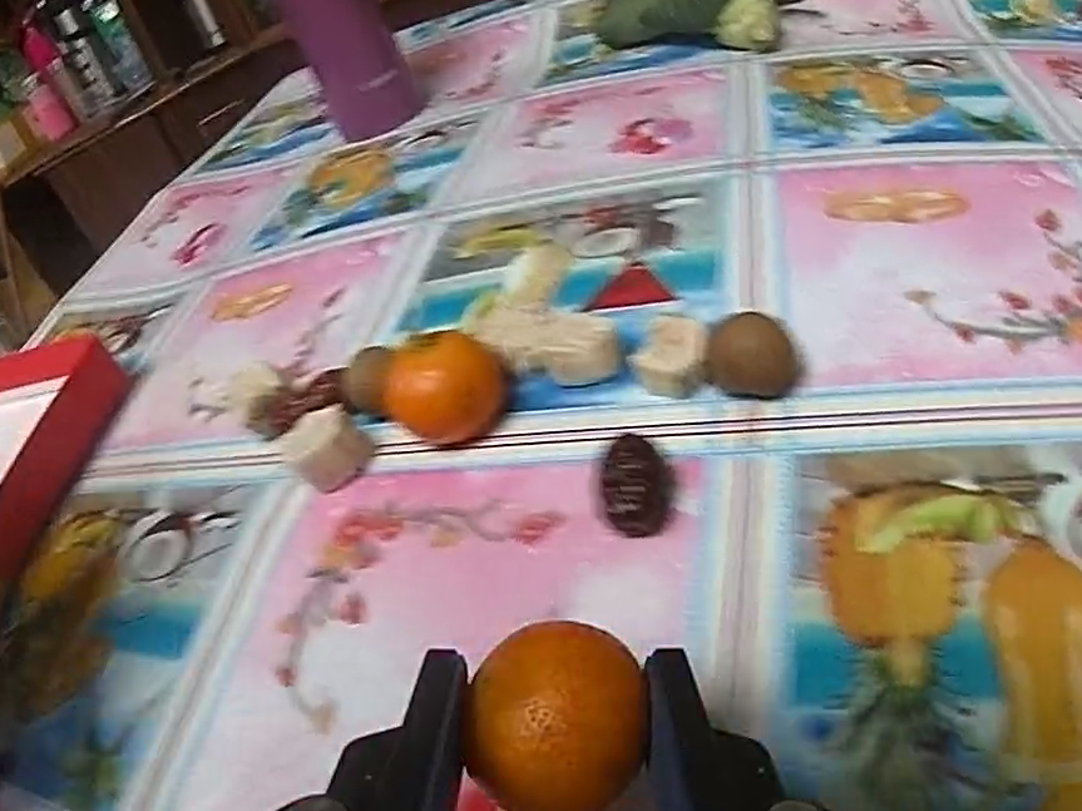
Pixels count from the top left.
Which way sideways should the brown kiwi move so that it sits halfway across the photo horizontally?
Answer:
left
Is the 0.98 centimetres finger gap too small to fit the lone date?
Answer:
Yes
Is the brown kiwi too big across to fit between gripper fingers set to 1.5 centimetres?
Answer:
Yes
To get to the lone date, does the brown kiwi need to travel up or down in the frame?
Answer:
down
